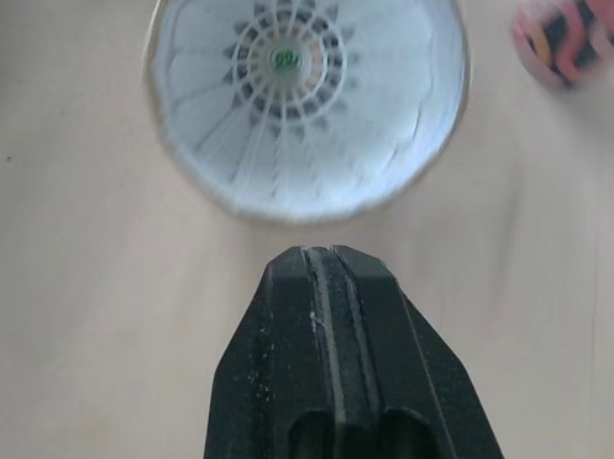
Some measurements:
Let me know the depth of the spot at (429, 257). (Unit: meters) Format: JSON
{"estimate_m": 0.258}
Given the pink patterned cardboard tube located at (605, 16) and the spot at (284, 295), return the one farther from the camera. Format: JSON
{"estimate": "pink patterned cardboard tube located at (605, 16)"}
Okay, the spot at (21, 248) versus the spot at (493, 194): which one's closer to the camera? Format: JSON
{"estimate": "spot at (21, 248)"}
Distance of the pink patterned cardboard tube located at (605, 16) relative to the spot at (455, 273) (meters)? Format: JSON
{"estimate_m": 0.166}
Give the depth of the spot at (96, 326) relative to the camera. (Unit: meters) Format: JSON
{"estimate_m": 0.189}
